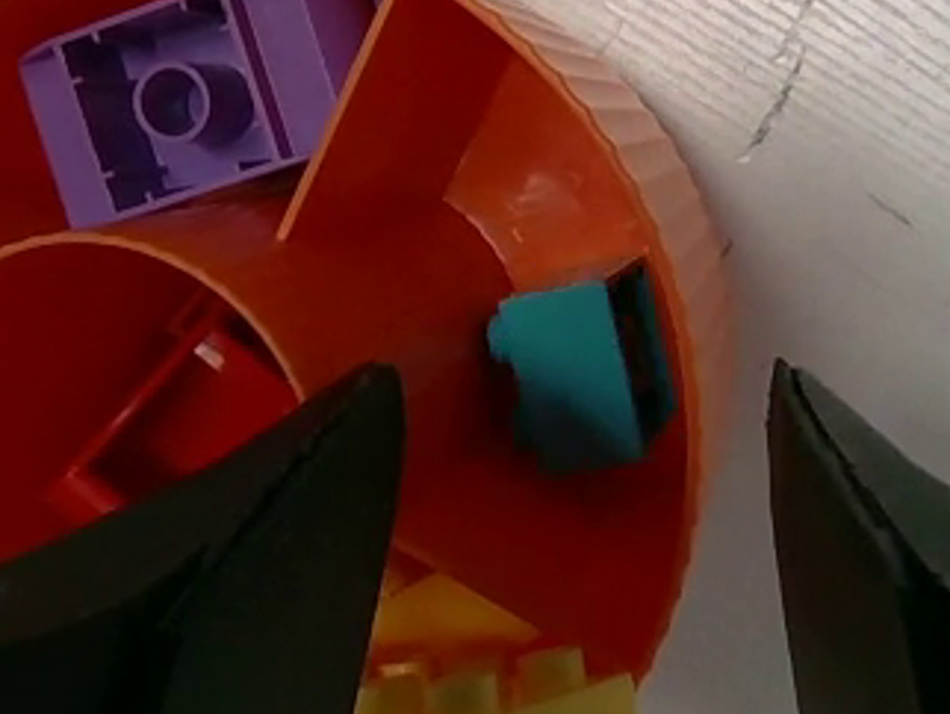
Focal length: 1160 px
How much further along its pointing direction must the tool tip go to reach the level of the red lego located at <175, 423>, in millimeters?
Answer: 7mm along the approach axis.
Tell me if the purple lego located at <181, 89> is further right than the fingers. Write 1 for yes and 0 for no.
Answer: 0
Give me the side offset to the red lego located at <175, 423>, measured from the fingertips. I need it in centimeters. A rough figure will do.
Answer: About 6cm left, I think.
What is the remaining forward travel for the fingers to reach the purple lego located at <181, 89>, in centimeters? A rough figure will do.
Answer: 6cm or so.
